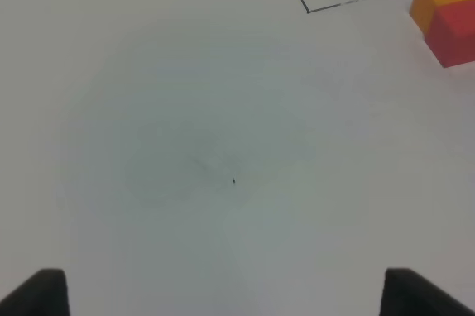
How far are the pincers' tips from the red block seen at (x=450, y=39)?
approx. 16.5 inches

